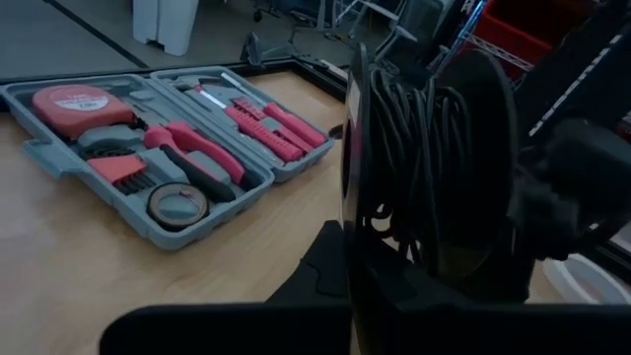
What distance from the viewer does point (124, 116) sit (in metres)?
0.29

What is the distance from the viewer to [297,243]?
0.29m

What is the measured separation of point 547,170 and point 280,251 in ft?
0.66

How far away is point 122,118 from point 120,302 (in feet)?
0.56

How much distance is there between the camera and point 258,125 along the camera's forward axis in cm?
37.4

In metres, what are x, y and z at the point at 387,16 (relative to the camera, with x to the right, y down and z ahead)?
(0.997, -2.323, 4.494)

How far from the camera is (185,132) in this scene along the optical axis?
12.10 inches

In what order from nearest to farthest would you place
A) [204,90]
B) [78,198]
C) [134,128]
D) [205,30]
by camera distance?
[78,198] → [134,128] → [204,90] → [205,30]

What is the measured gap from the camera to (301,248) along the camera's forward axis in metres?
0.29

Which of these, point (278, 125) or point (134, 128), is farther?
point (278, 125)

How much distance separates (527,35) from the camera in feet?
4.95

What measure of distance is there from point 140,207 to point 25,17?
2.64m

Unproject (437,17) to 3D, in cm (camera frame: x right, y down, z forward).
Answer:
(120.3, -163.8, 318.2)

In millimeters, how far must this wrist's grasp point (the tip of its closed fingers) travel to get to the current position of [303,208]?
225

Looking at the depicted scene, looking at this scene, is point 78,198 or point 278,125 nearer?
point 78,198

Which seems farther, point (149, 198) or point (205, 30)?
point (205, 30)

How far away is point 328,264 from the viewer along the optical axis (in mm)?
73

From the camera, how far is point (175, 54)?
2.40m

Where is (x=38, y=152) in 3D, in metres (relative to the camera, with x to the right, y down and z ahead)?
(-0.188, -0.019, 0.213)

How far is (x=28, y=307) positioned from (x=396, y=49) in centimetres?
333.4

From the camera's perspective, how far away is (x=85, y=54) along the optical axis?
1909 millimetres

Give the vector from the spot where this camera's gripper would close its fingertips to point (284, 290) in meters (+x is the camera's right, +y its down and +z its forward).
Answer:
(-0.017, 0.002, -0.048)

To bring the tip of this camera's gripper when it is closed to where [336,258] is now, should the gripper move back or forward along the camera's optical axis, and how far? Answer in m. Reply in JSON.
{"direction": "back", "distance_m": 0.034}

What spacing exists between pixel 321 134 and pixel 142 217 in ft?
0.82

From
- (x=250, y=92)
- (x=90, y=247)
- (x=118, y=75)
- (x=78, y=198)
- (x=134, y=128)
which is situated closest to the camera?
(x=90, y=247)

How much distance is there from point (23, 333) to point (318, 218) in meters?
0.23

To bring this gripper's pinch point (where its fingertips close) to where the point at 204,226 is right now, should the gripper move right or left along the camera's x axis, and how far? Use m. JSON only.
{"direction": "left", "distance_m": 0.095}
